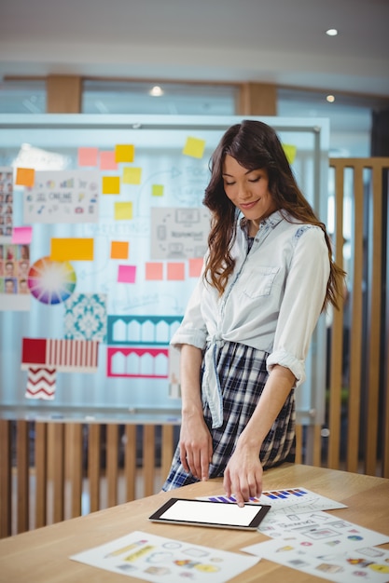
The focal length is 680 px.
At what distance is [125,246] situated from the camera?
3088 millimetres

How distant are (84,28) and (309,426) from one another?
7.39 ft

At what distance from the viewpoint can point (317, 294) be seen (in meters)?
1.50

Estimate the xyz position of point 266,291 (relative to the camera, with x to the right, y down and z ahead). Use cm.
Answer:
(16, 0, 155)

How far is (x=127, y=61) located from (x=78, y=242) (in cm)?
118

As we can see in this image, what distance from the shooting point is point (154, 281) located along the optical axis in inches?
122

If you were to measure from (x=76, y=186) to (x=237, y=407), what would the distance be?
181 cm

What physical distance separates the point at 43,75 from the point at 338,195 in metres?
1.81

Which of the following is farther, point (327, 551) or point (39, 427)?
point (39, 427)

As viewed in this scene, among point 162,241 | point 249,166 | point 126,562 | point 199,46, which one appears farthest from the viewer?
point 199,46

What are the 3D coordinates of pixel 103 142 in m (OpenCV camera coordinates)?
(-0.41, -0.67, 3.11)

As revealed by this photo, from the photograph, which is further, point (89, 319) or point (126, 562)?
point (89, 319)

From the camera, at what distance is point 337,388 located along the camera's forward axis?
10.5 feet

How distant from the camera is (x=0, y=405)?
10.2 ft

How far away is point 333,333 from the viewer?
3.15 m

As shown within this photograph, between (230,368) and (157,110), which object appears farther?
(157,110)

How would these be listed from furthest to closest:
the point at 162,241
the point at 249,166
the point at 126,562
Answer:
the point at 162,241
the point at 249,166
the point at 126,562

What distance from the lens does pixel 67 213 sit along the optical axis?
122 inches

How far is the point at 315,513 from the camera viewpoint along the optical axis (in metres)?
1.23

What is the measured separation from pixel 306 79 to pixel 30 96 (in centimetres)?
155

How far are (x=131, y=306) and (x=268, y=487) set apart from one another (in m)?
1.78

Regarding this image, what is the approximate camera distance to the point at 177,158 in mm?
3105

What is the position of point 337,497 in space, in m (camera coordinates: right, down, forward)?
(0.28, 0.40, 1.34)
